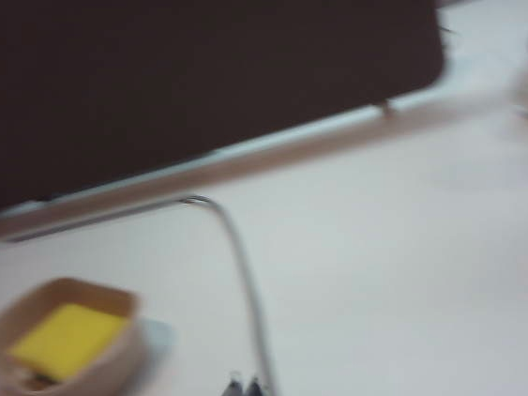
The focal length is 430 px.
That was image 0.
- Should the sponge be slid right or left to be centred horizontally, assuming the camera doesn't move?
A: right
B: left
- A
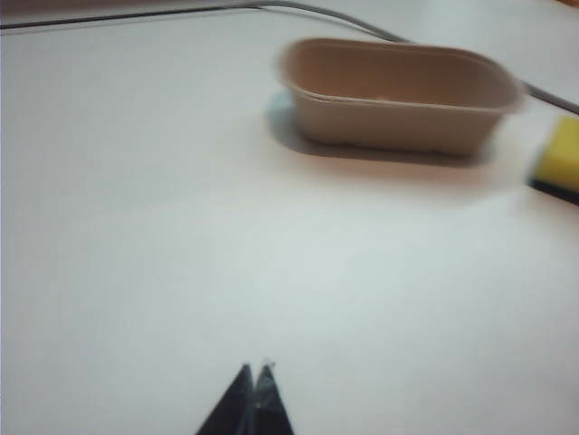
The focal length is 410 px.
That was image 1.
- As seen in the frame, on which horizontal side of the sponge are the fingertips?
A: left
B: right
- A
